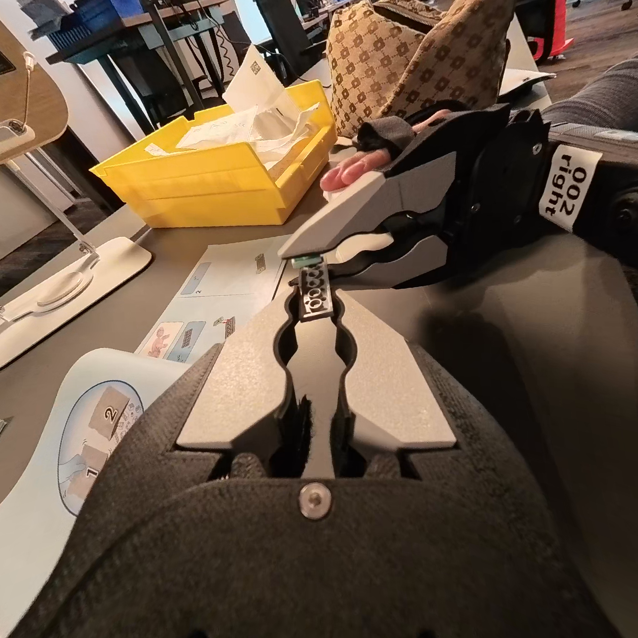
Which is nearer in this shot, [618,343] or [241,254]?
[618,343]

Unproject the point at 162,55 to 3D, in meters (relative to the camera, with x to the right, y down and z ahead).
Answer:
(-1.219, -2.046, 2.083)

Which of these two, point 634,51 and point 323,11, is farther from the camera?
point 323,11

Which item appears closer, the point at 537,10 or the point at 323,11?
the point at 537,10

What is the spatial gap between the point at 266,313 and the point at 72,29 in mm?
2652

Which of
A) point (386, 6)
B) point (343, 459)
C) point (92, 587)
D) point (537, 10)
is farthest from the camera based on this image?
point (537, 10)

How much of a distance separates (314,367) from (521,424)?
12.8 centimetres

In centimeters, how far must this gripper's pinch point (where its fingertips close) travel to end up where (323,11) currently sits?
548.8

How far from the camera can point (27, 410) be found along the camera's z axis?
247 mm

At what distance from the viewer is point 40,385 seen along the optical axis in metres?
0.27

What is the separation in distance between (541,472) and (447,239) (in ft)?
0.44

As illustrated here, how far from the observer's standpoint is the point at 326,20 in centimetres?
341.8

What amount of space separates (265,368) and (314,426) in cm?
10.4

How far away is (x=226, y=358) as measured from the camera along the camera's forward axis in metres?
0.09

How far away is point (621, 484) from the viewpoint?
121 millimetres

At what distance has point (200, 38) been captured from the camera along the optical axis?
2.21m

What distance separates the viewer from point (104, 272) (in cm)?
38.2

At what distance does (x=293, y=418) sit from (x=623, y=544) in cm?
15.9

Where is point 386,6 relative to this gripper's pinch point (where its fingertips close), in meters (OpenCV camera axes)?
(0.105, -0.471, 0.264)

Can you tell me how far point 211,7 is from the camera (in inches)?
77.73

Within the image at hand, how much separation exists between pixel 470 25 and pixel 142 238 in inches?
21.77

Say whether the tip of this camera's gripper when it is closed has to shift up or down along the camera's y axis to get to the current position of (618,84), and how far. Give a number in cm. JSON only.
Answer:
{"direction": "up", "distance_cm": 16.7}

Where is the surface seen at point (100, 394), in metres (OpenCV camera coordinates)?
(-0.159, 0.055, 0.194)

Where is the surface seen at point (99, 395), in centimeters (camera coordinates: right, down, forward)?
(-15.9, 5.6, 19.4)

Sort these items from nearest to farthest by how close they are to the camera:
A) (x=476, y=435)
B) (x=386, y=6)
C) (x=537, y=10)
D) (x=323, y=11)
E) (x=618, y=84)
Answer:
(x=476, y=435)
(x=618, y=84)
(x=386, y=6)
(x=537, y=10)
(x=323, y=11)

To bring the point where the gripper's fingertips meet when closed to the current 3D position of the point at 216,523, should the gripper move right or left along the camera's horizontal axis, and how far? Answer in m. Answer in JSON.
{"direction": "left", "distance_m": 0.018}

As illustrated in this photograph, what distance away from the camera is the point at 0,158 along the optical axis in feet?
0.94
